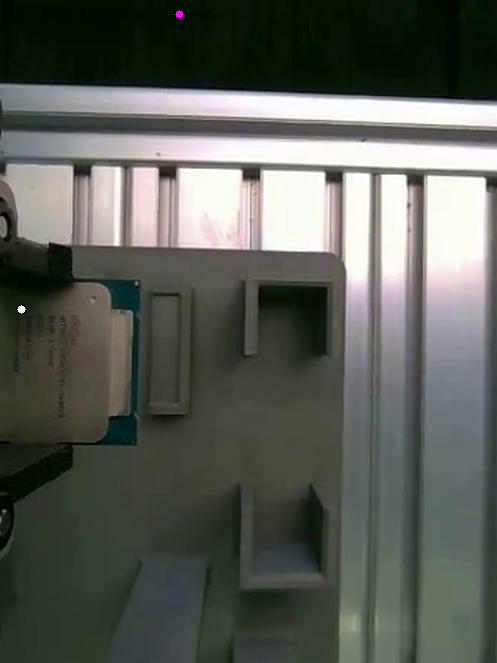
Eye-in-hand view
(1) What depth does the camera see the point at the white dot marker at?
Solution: Maybe 15.5 cm.
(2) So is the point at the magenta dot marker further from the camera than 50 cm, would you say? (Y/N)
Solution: Y
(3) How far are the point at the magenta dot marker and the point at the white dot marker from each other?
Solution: Estimated: 113.4 cm.
